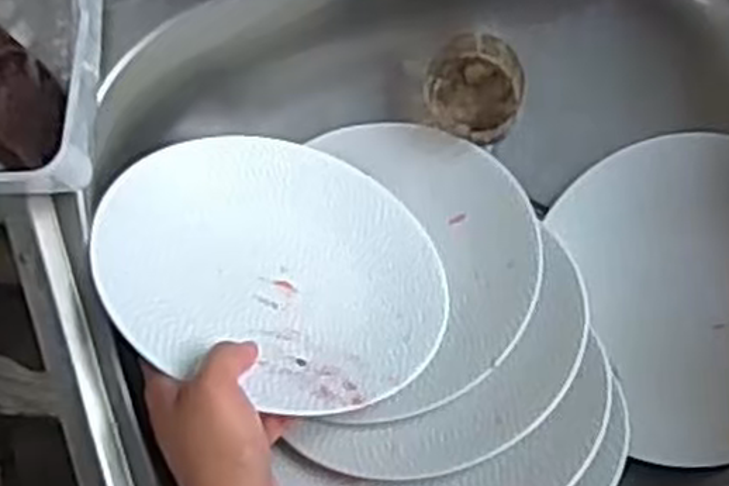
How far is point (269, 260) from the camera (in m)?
0.59
